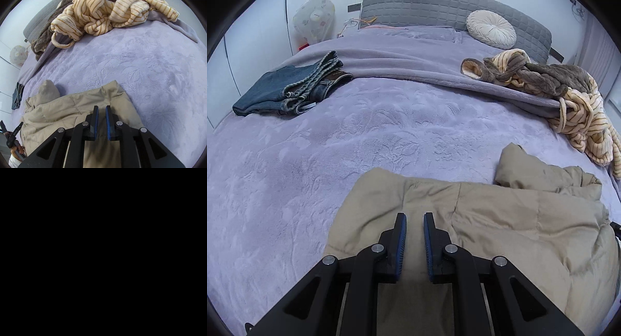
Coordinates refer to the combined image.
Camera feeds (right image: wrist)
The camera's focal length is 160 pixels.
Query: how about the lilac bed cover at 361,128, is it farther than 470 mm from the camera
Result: Nope
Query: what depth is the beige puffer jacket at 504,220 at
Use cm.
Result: About 12.2 cm
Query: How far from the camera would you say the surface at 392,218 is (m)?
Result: About 0.128 m
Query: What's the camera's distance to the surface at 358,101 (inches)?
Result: About 10.4 in
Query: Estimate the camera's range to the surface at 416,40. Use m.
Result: About 0.530 m
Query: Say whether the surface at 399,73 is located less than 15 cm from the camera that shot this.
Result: Nope
